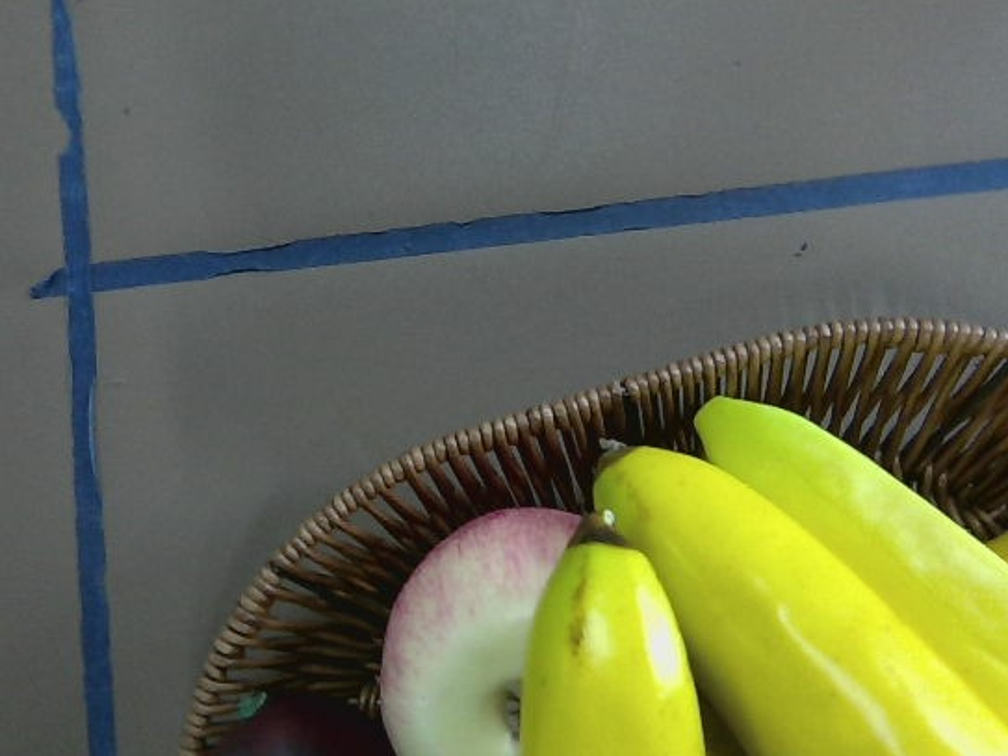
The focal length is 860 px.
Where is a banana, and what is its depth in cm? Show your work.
Pixel: (613, 745)
Edge pixels: (526, 665), (687, 665)
Size in the image = 687 − 526 = 161 px
Physical size ≈ 3.2 cm
Distance = focal length × physical size ÷ size in the image = 860 × 3.2 ÷ 161 = 17.1 cm
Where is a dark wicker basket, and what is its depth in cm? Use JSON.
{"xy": [934, 396], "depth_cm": 24.5}
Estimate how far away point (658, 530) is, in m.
0.190
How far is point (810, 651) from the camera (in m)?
0.167
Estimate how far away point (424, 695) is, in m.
0.202
